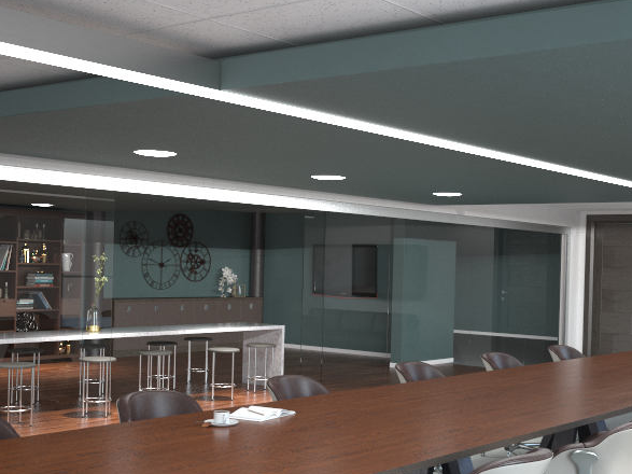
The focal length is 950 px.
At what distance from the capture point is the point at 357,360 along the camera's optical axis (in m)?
9.03

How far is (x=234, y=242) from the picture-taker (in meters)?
15.9

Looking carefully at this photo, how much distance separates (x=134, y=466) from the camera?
3220 mm

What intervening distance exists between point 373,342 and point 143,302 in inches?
224

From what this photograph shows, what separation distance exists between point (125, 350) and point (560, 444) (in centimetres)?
909

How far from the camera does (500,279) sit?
11.0m

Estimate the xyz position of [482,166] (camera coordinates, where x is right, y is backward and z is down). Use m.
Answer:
(1.04, -5.88, -0.44)

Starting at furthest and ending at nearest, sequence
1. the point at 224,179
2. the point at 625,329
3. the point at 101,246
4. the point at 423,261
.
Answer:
1. the point at 625,329
2. the point at 423,261
3. the point at 224,179
4. the point at 101,246

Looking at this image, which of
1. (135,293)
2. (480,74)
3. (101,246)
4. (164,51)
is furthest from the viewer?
(135,293)

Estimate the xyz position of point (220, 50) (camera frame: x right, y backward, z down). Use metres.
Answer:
(-0.36, -3.65, -0.70)

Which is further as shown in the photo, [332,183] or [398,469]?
[332,183]

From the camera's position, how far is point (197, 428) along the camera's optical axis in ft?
13.1

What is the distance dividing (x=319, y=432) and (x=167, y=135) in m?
1.84

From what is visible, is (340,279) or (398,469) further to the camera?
(340,279)

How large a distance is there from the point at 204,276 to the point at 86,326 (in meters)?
8.67

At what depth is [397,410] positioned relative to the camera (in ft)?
14.9

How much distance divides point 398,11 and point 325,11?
9.1 inches

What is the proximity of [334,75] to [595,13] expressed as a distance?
947 millimetres

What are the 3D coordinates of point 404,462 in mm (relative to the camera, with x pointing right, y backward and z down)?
(311, -3335, 797)

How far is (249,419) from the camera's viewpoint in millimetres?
4199

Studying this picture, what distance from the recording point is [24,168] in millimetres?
6382

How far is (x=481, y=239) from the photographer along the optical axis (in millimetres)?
10727

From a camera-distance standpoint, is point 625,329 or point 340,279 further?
point 625,329
